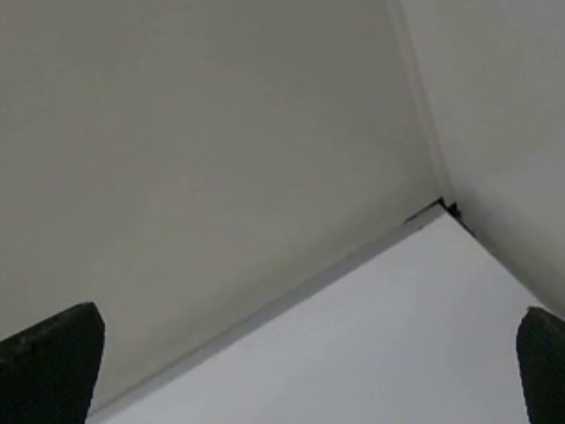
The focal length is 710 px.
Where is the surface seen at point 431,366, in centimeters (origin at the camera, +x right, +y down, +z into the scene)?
(13.7, 14.2, 64.0)

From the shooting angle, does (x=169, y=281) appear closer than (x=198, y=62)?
No

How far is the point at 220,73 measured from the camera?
61.1cm

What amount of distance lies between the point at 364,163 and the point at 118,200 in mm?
249

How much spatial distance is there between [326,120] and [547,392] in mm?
571

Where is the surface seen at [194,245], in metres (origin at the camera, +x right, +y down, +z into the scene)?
(-0.084, 0.033, 0.699)

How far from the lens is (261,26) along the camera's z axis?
0.603 metres

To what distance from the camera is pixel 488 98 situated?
583 millimetres

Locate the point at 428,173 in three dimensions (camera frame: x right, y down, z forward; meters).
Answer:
(0.160, -0.042, 0.772)

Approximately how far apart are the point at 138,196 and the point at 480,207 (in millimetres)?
347

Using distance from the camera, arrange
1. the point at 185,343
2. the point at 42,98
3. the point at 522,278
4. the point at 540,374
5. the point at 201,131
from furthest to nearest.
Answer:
1. the point at 185,343
2. the point at 522,278
3. the point at 201,131
4. the point at 42,98
5. the point at 540,374

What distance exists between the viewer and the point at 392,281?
72.8cm

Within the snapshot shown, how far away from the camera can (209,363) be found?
0.741m

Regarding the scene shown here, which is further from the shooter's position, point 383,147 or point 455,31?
point 383,147

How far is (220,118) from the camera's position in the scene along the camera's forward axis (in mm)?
635

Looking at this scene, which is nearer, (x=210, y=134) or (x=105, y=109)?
(x=105, y=109)

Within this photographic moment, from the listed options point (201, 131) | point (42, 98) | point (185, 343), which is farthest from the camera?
point (185, 343)

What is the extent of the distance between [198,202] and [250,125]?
3.46 inches

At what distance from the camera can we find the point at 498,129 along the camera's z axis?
0.595 metres

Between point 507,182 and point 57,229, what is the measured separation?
1.319 ft

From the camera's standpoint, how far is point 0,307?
651mm

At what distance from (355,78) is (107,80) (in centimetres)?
22.7

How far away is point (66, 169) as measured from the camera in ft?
1.979
